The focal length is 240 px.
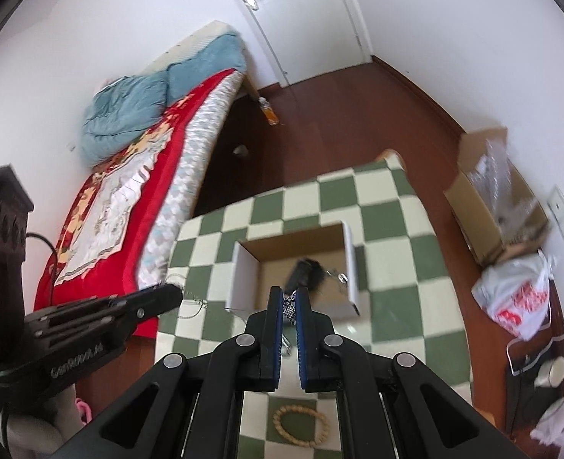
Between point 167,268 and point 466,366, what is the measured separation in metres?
0.628

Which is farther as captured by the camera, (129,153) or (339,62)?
(339,62)

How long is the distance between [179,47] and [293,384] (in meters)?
2.398

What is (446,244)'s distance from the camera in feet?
2.275

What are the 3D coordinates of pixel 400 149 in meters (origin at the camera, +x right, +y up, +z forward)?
(0.585, 0.396, 1.009)

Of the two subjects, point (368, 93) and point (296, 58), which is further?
point (296, 58)

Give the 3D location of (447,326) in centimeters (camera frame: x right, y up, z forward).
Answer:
(22.4, -13.1, 24.1)

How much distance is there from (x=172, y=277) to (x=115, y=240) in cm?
31.5

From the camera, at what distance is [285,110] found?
1665 mm

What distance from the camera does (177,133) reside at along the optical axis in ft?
3.024

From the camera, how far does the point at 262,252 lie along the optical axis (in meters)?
0.400

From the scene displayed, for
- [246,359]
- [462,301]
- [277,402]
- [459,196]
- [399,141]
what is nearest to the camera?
[246,359]

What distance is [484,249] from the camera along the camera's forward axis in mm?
506

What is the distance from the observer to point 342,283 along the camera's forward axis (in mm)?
343

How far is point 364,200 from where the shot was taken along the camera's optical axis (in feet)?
1.338

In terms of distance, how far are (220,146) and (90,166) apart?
4.147 feet

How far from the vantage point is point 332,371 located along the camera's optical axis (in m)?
0.063

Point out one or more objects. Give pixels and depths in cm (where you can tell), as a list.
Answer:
- green-and-white checkered table (384,202): 38.7 cm
- open cardboard box (248,267): 38.9 cm
- plastic bag (514,299)
- black hair tie (305,270)
- red cover (145,187): 72.8 cm
- wooden bead bracelet (300,425)
